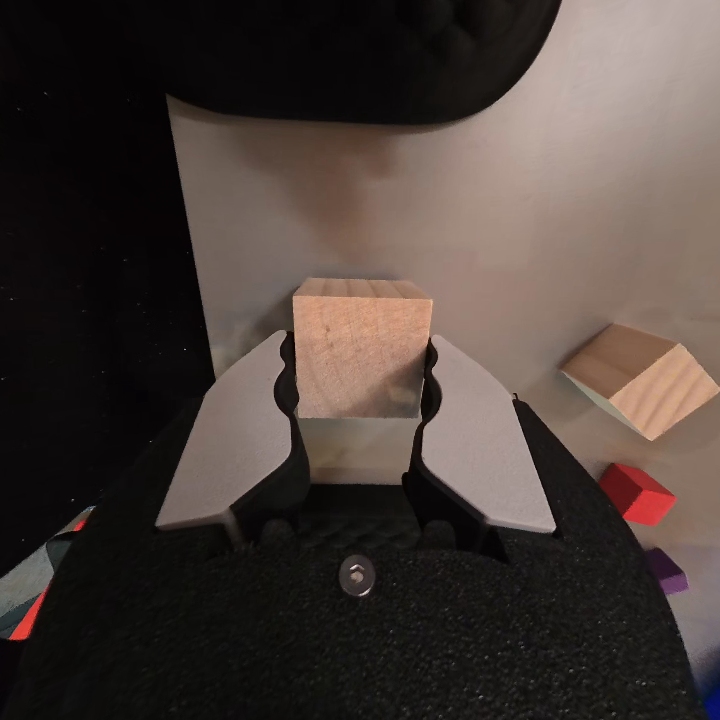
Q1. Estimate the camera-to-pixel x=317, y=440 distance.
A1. About 20.5 centimetres.

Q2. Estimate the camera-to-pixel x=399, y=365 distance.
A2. About 12.1 centimetres.

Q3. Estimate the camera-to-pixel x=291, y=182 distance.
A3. About 15.1 centimetres.

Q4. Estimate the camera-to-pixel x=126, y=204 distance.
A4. About 15.1 centimetres.

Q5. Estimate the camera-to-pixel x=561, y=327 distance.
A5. About 17.9 centimetres.

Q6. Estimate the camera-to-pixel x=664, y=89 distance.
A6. About 13.9 centimetres.

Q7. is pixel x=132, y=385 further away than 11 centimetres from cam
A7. Yes.

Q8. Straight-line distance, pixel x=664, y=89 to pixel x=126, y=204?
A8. About 25.4 centimetres.

